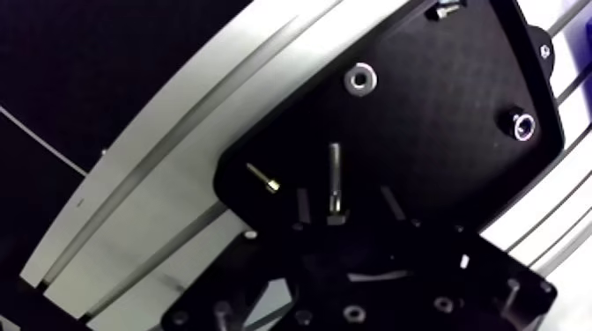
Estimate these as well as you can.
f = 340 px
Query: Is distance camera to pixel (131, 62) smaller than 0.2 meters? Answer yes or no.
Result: Yes
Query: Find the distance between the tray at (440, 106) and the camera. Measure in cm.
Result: It's about 17.8 centimeters away.
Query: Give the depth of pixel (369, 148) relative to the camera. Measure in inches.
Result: Roughly 7.4 inches.
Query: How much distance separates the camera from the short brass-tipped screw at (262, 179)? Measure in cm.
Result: I'd say 18.6 centimeters.
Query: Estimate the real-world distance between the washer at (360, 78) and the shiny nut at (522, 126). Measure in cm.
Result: They're about 11.6 centimeters apart.
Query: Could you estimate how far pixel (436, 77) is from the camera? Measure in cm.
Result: Around 17.0 centimeters.
